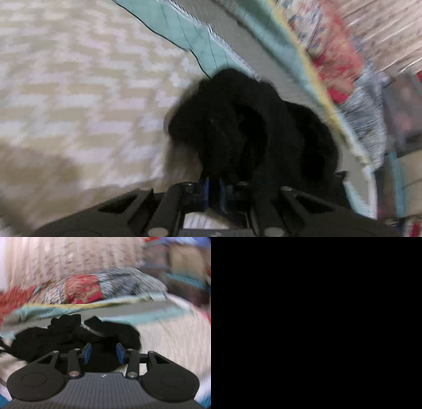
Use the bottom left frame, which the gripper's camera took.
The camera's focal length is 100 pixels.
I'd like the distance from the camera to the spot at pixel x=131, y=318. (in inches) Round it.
approx. 16in
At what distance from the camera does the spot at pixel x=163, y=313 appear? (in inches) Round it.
approx. 15in
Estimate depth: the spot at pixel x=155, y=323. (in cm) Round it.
approx. 34cm
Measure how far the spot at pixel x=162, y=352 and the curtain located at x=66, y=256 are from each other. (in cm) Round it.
approx. 128cm
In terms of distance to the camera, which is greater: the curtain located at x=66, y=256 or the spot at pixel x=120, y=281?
the curtain located at x=66, y=256
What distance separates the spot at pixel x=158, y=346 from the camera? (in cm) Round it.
approx. 24cm
